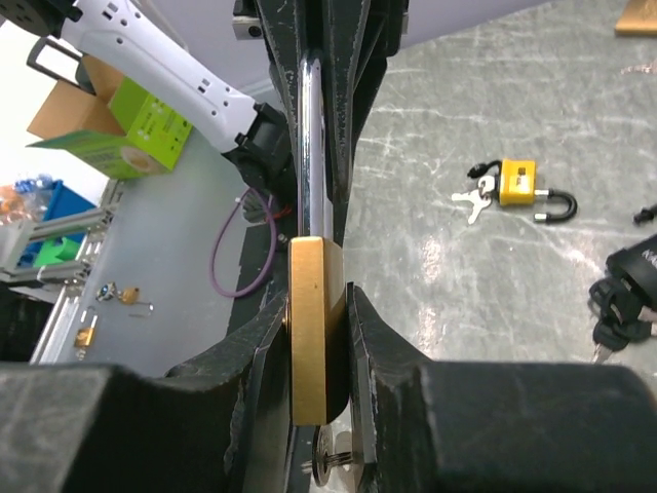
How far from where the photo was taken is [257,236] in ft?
1.988

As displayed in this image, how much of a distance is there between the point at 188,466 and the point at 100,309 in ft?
2.525

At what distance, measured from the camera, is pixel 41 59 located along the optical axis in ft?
5.243

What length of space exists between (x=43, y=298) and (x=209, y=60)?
0.637 m

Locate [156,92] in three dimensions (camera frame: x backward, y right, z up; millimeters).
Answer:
(-441, -198, 167)

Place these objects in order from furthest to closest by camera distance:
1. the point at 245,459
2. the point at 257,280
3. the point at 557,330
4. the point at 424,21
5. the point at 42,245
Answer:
the point at 42,245 → the point at 424,21 → the point at 257,280 → the point at 557,330 → the point at 245,459

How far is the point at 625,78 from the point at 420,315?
14.09 inches

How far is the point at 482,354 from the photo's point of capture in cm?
39.3

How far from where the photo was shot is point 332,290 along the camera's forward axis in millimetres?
107

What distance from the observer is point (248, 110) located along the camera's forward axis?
48.1cm

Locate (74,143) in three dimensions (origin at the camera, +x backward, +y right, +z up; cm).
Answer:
(-77.4, -50.6, 19.5)

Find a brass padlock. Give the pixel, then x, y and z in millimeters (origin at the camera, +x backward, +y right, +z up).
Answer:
(314, 318), at (-101, -5, -19)

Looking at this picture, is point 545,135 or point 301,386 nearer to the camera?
point 301,386

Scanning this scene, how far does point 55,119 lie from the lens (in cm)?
79.4

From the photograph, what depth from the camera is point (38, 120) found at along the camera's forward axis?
785 millimetres

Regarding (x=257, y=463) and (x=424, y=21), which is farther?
(x=424, y=21)

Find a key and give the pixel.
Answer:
[337,459]

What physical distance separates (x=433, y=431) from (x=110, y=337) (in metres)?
0.747

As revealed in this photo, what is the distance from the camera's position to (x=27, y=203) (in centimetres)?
175.7
